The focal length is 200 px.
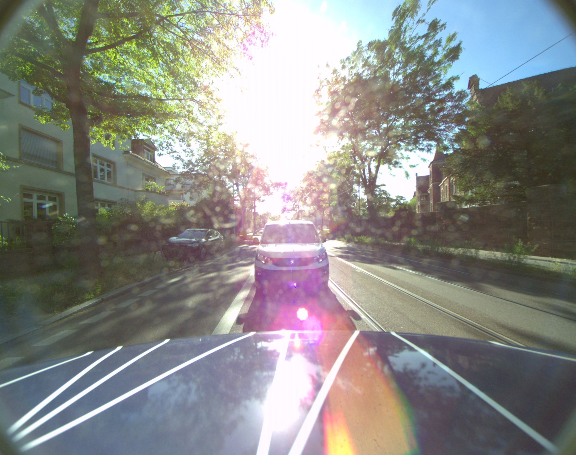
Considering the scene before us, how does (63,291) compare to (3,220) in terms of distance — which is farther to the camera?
(3,220)

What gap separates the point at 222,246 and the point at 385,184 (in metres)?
39.7

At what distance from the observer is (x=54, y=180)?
11.9 m

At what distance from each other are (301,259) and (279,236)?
238 cm

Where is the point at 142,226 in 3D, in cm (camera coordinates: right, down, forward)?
(-888, -19, 1220)

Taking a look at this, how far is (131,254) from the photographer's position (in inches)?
440

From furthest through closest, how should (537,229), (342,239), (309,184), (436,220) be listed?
(309,184)
(342,239)
(436,220)
(537,229)

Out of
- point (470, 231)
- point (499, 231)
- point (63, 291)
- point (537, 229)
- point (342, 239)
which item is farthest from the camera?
point (342, 239)

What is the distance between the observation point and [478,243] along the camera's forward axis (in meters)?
10.6

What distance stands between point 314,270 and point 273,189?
35642mm

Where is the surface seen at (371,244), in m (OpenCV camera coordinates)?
(6.29, 1.08, 15.37)

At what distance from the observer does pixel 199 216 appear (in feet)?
88.2

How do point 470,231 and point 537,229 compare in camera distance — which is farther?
point 470,231

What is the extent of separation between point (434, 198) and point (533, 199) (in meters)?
56.4

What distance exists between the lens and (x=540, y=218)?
7.95 m

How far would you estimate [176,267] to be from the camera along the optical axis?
302 inches

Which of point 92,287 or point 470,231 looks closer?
point 92,287

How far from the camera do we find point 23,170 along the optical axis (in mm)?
10583

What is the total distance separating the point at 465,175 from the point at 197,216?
2810cm

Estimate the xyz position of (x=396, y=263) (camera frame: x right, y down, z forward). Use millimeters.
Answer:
(4866, 1522, 9168)

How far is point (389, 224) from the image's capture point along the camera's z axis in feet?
62.7

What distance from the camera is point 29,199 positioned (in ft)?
42.5

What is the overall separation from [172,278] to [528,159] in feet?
60.5
